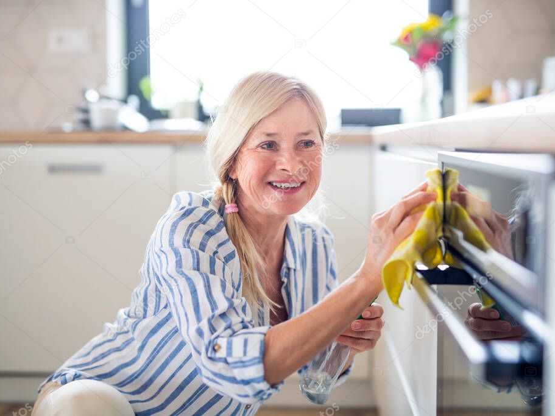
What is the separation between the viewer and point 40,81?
8.00ft

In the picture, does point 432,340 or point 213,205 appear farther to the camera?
point 213,205

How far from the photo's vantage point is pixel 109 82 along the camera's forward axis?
8.13 ft

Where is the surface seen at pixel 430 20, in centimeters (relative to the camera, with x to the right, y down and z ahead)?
(52, -64, 207)

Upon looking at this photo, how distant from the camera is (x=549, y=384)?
41 centimetres

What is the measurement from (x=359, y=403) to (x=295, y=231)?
101 centimetres

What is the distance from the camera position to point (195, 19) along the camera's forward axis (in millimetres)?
2551

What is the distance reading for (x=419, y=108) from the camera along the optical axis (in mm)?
2051

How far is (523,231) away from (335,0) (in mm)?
2230

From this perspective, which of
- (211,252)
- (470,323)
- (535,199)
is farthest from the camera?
(211,252)

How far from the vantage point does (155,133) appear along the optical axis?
1914 mm

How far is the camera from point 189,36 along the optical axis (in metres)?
2.55

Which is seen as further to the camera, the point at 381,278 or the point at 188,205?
the point at 188,205

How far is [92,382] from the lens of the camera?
103 cm

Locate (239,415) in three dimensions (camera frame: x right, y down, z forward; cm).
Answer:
(-7, 40, 115)

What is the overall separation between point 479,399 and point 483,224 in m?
0.19

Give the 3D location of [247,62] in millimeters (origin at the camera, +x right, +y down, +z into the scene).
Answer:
(-130, -622, 2563)

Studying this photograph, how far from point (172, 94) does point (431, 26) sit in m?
1.11

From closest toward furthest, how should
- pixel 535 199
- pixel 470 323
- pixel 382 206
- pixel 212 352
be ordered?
pixel 535 199, pixel 470 323, pixel 212 352, pixel 382 206

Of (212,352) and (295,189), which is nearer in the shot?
(212,352)

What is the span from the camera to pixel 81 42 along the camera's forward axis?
243 centimetres

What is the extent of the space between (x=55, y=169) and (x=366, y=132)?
1.01 metres

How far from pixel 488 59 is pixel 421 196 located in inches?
71.0
